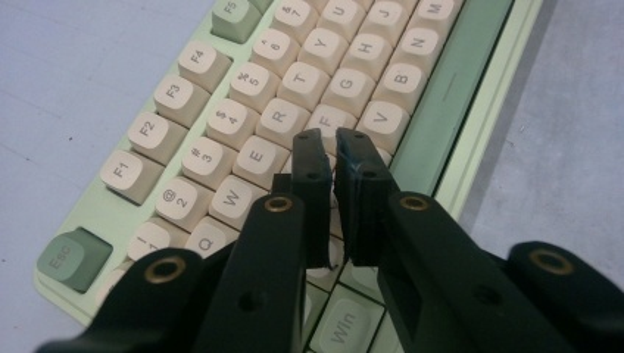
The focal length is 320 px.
what is distance between the keyboard near (243, 88) and pixel (252, 105)
In m, please. Digits only.
0.007
I'd like to know the distance between pixel (231, 59) and pixel (583, 155). In m, please. Digits only.
0.157
What's the camera's distance to pixel (252, 105) in m? Digits only.
0.133
